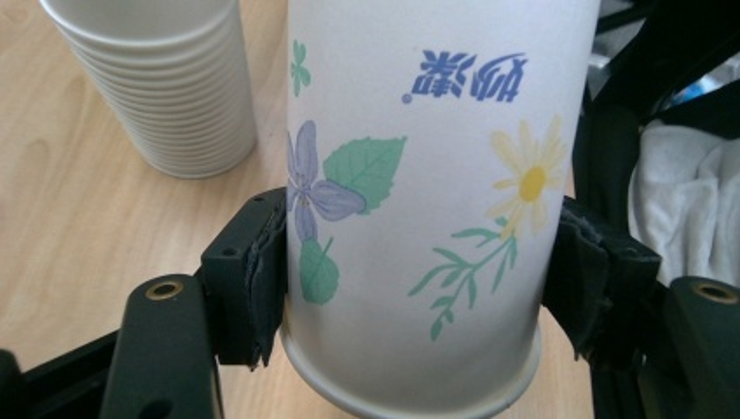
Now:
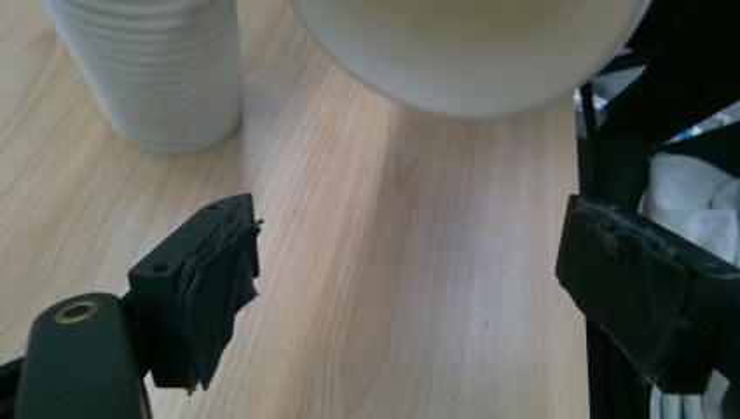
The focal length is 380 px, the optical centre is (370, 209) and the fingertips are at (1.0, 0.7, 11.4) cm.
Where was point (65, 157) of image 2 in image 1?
[111, 192]
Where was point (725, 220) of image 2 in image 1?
[707, 190]
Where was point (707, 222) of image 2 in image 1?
[691, 193]
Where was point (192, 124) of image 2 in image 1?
[216, 152]
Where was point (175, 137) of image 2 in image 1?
[200, 164]
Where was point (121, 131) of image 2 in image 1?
[154, 164]
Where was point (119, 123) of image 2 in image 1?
[153, 158]
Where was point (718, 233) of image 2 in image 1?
[701, 202]
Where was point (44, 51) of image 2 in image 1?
[77, 96]
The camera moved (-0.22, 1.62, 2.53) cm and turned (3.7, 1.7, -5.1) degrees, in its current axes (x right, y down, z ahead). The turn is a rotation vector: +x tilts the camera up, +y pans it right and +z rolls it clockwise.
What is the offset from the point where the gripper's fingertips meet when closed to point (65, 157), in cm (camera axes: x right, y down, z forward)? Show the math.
Match in image 1: (111, 192)
Lens distortion: small
With the camera's turn undone = (111, 192) rotated by (-3.7, -1.7, 5.1) degrees = (96, 193)
Disparity in y = 193 - 157 = 36 px
Pixels from centre = 193 - 209 = -16 px
Depth = (focal length * move down - pixels from centre * move ahead) / disparity = (380 * 1.62 - (-16) * 2.53) / 36 = (615.6 - (-40.48)) / 36 = 656.08 / 36 = 18.2 cm
Right of the camera: about -14.8 cm
Down from the camera: about -2.5 cm
From the fingertips = (right, down, depth) - fingertips = (-14.8, -2.5, 18.2) - (1.0, 0.7, 11.4) = (-15.8, -3.2, 6.8) cm
Between the fingers? no
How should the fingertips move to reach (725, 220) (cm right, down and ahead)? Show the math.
Match in image 1: (707, 190)
Lens distortion: small
With the camera's turn undone = (707, 190) rotated by (-3.7, -1.7, 5.1) degrees = (687, 244)
Disparity in x = 687 - 725 = -38 px
Pixels from centre = 687 - 370 = 317 px
Depth = (focal length * move right - pixels from centre * move ahead) / disparity = (380 * (-0.22) - 317 * 2.53) / (-38) = (-83.6 - 802.01) / (-38) = -885.61 / (-38) = 23.3 cm
Right of the camera: about 22.0 cm
Down from the camera: about 0.7 cm
From the fingertips = (right, down, depth) - fingertips = (22.0, 0.7, 23.3) - (1.0, 0.7, 11.4) = (21.0, 0.0, 11.9) cm
Between the fingers? no
